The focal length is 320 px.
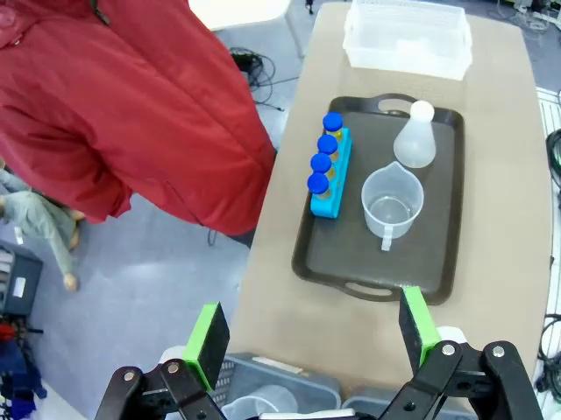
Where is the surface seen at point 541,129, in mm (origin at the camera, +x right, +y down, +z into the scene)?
(576, -190, 523)

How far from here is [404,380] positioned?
0.477 meters

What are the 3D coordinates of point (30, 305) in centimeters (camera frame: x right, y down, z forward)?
(-208.8, 75.2, 196.1)

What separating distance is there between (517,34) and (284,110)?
1.355 m

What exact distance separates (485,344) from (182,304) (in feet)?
4.933

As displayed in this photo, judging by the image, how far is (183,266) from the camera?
5.558ft

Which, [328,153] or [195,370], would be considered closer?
[195,370]

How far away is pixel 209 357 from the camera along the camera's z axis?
0.369 ft

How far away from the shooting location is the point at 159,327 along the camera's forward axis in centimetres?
162.1

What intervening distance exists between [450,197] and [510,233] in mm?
141

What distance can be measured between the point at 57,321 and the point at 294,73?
95.61 inches

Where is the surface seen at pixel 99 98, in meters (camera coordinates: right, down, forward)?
(-0.270, -0.172, 0.393)

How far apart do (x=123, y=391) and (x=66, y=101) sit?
1.441 ft

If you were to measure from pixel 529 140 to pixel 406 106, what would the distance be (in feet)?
0.956

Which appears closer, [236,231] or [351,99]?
[351,99]

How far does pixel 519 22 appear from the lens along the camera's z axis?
1.537 m

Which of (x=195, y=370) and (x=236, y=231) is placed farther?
(x=236, y=231)

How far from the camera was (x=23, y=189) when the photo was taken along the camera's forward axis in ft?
5.698

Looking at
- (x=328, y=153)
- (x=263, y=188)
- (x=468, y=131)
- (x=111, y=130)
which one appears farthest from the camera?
(x=263, y=188)

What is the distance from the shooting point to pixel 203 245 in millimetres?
1696

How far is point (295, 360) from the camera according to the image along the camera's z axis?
539 millimetres

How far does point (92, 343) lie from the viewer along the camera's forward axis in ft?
5.642

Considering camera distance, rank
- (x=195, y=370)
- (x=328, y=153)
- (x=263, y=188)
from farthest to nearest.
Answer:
(x=263, y=188), (x=328, y=153), (x=195, y=370)
